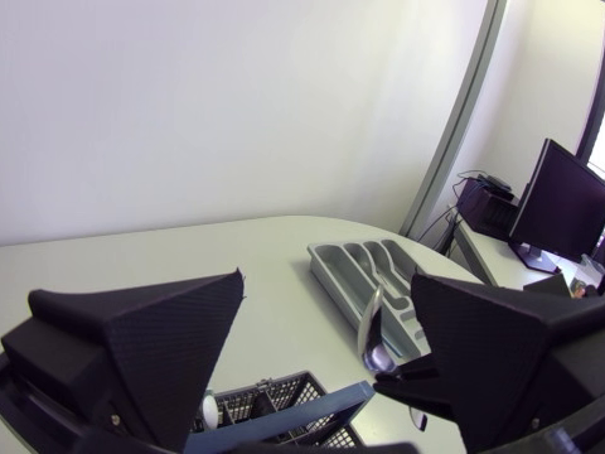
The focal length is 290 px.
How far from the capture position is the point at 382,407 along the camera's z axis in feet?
1.28

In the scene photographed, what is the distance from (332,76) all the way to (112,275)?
71.9cm

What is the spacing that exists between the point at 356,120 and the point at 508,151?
150.8 centimetres

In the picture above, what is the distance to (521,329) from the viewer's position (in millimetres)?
45

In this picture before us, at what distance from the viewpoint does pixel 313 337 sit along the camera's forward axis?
0.50m

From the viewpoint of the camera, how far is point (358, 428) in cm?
35.4

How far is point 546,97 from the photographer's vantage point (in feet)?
4.19

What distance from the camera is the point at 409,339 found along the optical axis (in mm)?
496

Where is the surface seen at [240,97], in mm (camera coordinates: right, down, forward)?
(-149, -294, 601)

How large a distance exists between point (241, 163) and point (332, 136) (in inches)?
11.51

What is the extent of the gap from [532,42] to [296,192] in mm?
2086

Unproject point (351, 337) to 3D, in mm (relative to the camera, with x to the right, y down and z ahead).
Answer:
(91, 216, 522)

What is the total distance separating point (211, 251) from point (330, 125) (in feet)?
1.59

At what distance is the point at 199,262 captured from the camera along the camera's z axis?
0.59m

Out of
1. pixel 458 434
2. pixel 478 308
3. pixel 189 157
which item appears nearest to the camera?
pixel 478 308

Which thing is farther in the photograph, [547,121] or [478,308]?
[547,121]

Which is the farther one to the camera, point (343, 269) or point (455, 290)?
point (343, 269)

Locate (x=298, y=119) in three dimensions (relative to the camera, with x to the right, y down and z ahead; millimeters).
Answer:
(-15, -285, 722)

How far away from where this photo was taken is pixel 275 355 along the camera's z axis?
449 mm

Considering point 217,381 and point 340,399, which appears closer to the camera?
point 340,399

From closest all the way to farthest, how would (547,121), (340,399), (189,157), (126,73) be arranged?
(340,399)
(126,73)
(189,157)
(547,121)

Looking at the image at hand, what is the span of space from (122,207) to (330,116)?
60.7 cm

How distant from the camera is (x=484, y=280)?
0.94 meters
